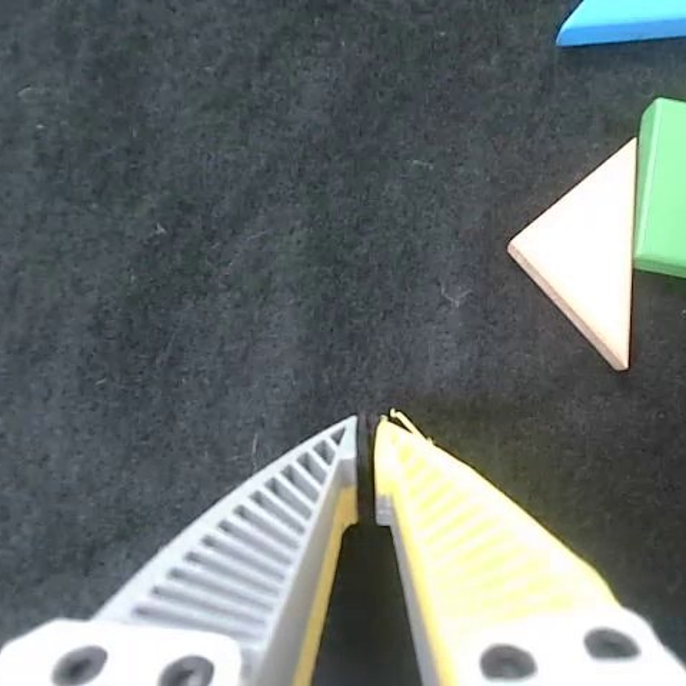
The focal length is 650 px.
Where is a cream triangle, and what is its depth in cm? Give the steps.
Pixel: (588, 266)
Opposite edges: (507, 250), (630, 254)
Apparent size = sqrt((630 - 507)**2 + (254 - 250)**2) = 123 px
Physical size ~ 2.6 cm
Distance = focal length * physical size / apparent size = 650 * 2.6 / 123 = 13.7 cm
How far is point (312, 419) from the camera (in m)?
0.14
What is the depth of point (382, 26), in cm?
14.4
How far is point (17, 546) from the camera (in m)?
0.13
